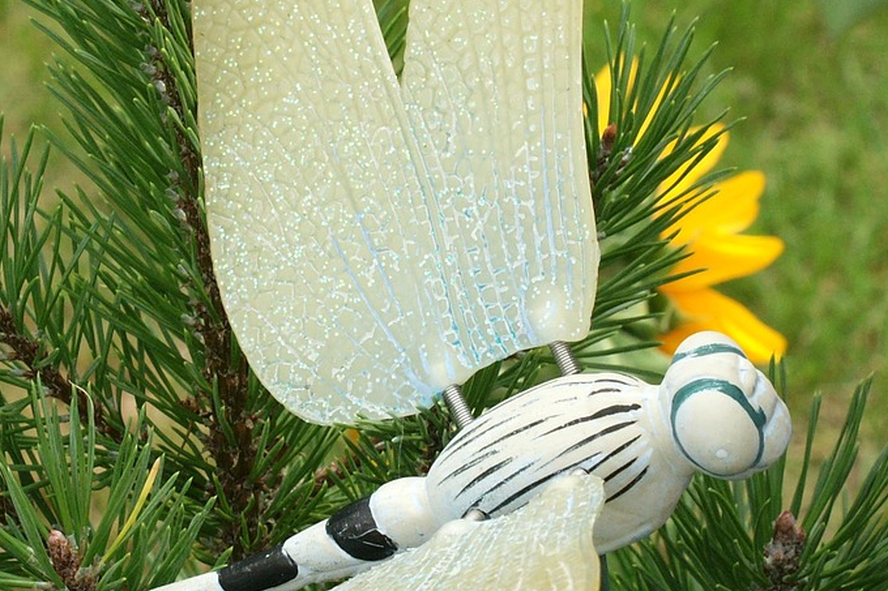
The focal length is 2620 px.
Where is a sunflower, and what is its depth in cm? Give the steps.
Pixel: (713, 245)
Edge pixels: (606, 68), (756, 362)
Size in pixels = √((756 - 606)² + (362 - 68)²) = 330 px
True size ≈ 10.7 cm
Distance = focal length × true size / size in pixels = 2620 × 10.7 / 330 = 85.0 cm
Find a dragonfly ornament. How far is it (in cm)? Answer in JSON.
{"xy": [396, 270], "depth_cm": 71.6}
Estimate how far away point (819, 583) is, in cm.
68.9
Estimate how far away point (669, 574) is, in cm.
73.0
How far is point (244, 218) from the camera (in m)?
0.696
